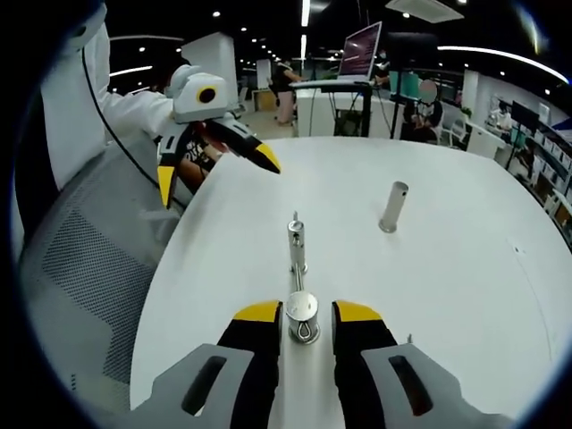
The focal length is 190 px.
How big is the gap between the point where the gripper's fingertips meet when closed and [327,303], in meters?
0.048

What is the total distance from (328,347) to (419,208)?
247 millimetres

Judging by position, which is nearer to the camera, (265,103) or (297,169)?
(297,169)

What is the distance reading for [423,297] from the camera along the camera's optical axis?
0.508 ft

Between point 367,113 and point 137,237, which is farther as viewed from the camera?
point 367,113

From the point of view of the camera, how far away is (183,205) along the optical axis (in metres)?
0.299

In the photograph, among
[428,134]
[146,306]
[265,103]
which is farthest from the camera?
[265,103]

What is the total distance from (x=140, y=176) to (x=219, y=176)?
0.167 metres

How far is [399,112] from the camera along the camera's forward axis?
158.6 cm

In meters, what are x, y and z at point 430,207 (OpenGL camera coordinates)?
(0.220, 0.019, -0.261)

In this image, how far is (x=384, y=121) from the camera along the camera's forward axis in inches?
65.40

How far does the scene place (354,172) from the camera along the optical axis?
1.134ft

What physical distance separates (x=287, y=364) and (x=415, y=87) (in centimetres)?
196.9

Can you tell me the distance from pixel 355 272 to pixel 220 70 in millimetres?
4880

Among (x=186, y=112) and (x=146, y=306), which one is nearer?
(x=146, y=306)

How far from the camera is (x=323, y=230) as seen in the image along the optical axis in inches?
9.32

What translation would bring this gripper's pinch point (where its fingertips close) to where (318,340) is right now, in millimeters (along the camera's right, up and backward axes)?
(14, -41, -12)

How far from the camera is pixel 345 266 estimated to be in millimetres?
194

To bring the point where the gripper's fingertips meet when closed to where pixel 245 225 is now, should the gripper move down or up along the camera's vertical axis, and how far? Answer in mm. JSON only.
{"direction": "up", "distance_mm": 53}

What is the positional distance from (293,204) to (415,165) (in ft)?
1.048

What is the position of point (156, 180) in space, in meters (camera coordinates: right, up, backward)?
(-0.237, 0.064, -0.251)

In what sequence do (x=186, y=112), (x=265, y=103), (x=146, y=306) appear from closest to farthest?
(x=146, y=306) → (x=186, y=112) → (x=265, y=103)

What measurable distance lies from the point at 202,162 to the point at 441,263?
0.896 meters

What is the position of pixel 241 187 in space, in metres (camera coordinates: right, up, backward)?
(-0.099, 0.056, -0.323)

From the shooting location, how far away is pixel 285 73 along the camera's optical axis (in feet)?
8.801

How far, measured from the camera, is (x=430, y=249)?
199 mm

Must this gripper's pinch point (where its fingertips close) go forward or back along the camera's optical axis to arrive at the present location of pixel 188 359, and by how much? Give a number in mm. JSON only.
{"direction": "back", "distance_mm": 79}
